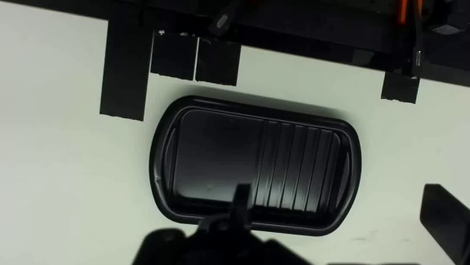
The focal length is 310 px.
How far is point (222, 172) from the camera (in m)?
0.40
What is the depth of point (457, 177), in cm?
45.2
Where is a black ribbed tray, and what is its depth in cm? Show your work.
Position in the image: (226, 144)
Edges: (150, 154), (357, 183)
Apparent size = √((357 − 150)² + (183 − 154)²) = 209 px
Actual size ≈ 26.1 cm
Distance = focal length × actual size ÷ apparent size = 310 × 26.1 ÷ 209 = 38.7 cm
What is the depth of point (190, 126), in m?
0.38
